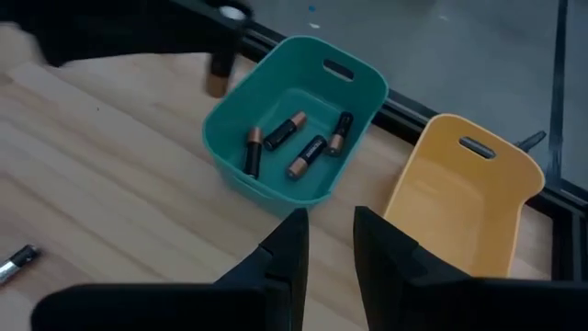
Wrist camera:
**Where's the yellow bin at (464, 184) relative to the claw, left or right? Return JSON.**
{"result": "right"}

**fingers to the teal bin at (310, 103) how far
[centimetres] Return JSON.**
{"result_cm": 21.6}

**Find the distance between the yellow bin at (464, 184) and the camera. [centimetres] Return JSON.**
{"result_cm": 29.1}

